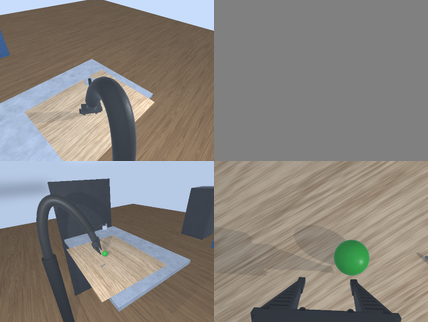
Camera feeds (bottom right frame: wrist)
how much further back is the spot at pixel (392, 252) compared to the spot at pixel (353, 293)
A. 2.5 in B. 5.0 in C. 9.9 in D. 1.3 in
D.
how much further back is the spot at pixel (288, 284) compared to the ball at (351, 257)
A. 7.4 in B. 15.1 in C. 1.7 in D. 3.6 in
C.
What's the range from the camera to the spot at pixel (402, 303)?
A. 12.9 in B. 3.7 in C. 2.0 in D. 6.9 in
D.
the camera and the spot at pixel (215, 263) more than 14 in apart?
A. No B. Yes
A.
